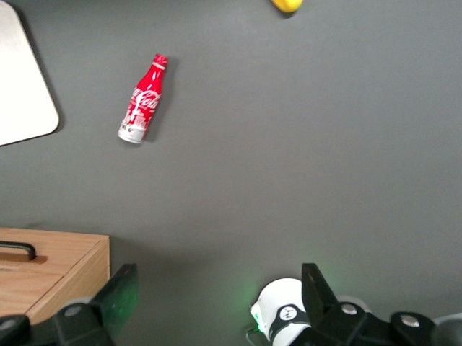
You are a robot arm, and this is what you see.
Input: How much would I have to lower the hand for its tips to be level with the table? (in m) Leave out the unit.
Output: 0.49
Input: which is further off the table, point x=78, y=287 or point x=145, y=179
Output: point x=78, y=287
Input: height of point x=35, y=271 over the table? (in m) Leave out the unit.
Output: 0.17
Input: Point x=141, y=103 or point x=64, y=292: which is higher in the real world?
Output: point x=64, y=292
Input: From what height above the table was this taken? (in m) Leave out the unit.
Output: 0.63
